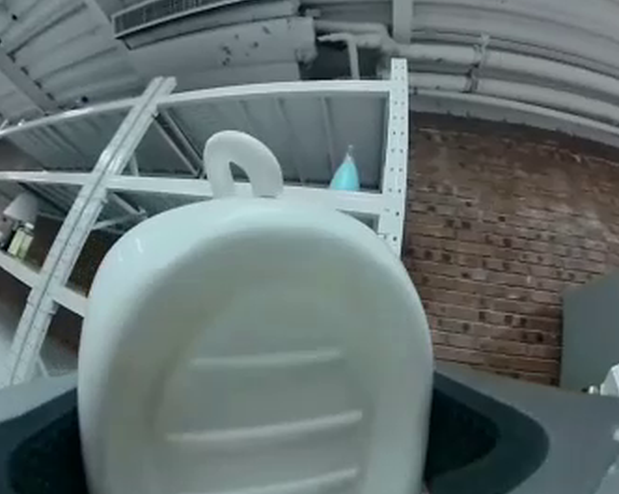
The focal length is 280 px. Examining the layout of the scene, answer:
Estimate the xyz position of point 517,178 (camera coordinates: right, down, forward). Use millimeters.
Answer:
(1090, -337, 1313)

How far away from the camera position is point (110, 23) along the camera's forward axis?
1.269 metres

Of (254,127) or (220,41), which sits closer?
(254,127)

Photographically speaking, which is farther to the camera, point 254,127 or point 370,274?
point 254,127

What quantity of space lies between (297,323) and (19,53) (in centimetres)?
375.9

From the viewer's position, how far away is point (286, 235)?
0.236 feet

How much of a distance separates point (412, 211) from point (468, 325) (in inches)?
22.09

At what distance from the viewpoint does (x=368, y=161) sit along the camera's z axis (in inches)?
44.14

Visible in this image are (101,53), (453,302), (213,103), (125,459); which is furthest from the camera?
(101,53)

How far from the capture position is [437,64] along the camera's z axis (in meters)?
1.305

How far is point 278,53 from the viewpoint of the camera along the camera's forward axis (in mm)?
1363

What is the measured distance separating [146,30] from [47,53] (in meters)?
1.538

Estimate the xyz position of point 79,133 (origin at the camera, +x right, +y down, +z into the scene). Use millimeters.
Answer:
(-1288, -645, 1191)

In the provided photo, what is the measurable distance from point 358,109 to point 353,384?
37.03 inches

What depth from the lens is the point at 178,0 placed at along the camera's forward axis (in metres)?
1.128

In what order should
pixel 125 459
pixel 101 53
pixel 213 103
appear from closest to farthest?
pixel 125 459 → pixel 213 103 → pixel 101 53

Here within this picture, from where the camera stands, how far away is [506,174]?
1329mm

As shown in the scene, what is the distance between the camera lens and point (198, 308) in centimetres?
6.8

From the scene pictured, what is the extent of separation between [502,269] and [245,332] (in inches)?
55.25

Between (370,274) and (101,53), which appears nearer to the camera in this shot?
(370,274)

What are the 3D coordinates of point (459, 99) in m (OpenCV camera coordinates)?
(0.835, -0.773, 1.358)

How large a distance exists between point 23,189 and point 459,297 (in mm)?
2365

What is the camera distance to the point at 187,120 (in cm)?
106.1
